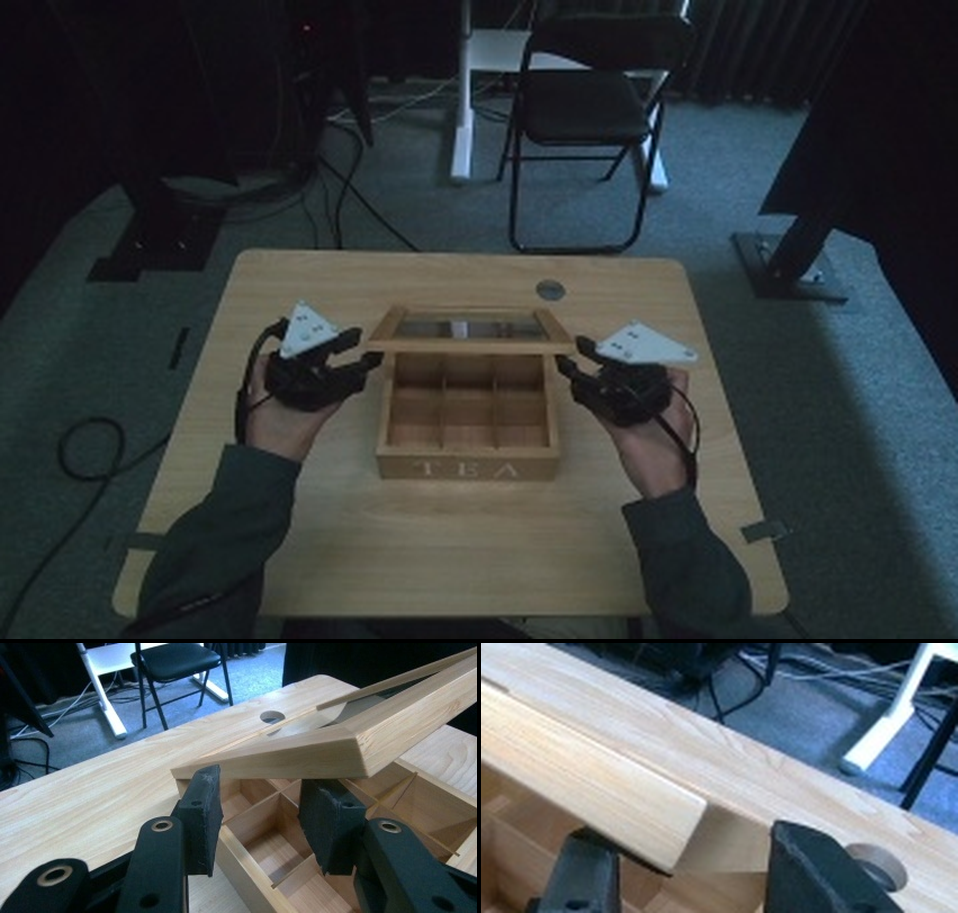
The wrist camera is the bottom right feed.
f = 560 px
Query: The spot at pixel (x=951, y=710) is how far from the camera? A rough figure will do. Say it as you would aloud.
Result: One thousand one hundred sixty-one millimetres
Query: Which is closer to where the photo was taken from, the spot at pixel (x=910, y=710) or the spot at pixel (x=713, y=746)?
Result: The spot at pixel (x=713, y=746)
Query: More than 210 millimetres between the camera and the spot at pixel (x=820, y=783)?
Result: Yep
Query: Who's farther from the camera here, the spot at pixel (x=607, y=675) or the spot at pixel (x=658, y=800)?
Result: The spot at pixel (x=607, y=675)
